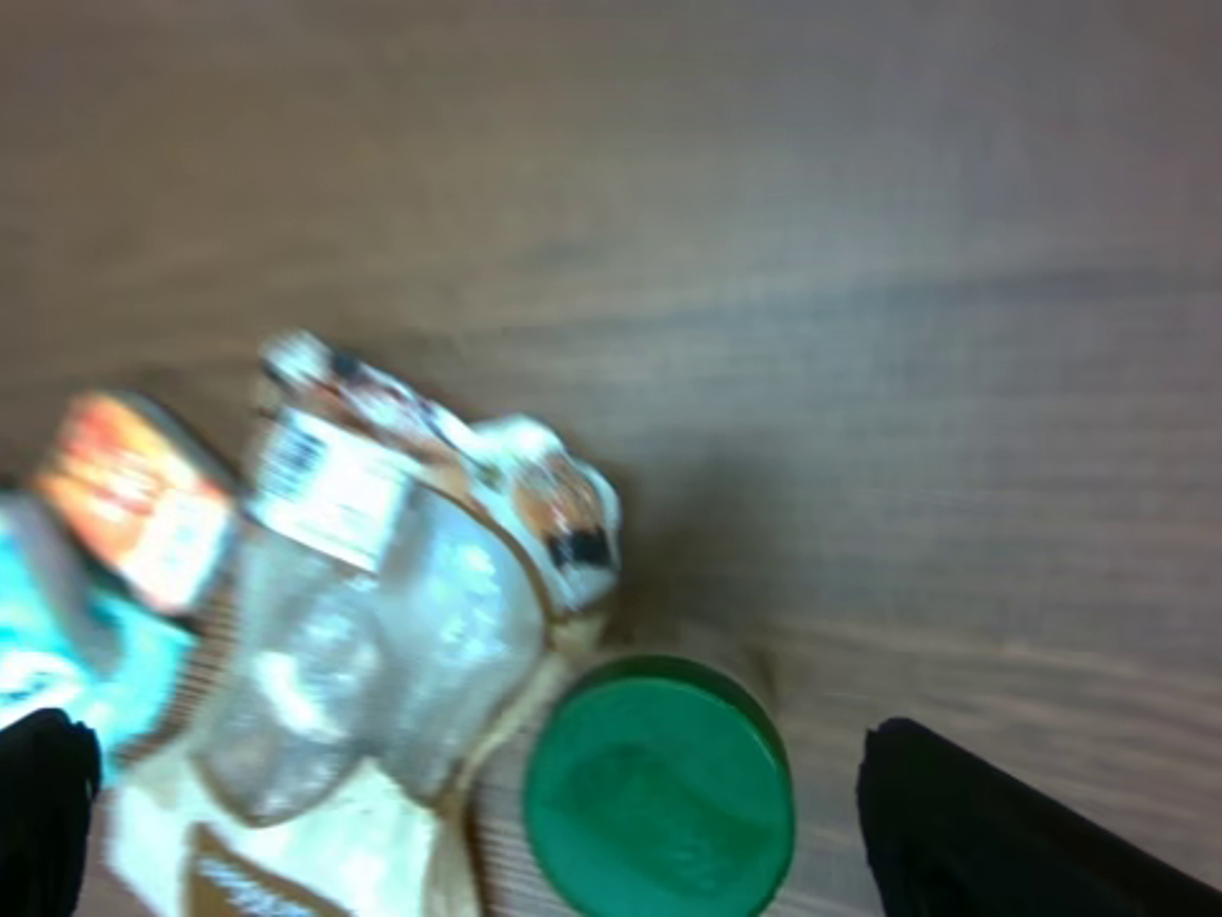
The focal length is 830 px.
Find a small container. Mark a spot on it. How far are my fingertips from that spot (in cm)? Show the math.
Where the fingertips would meet: pixel (492, 757), depth ≈ 9.5 cm
Small container: pixel (658, 780), depth ≈ 19.8 cm
Forward = object depth - fingertip depth = 19.8 - 9.5 = 10.3 cm
Right of the fingertips ≈ 4.0 cm
Down from the fingertips ≈ 4.4 cm
Straight-line distance = √(forward² + right² + down²) = √(10.3² + 4.0² + 4.4²) = 11.9 cm
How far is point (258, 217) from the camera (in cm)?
32.0
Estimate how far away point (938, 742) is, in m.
0.084
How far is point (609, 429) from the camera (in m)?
0.285
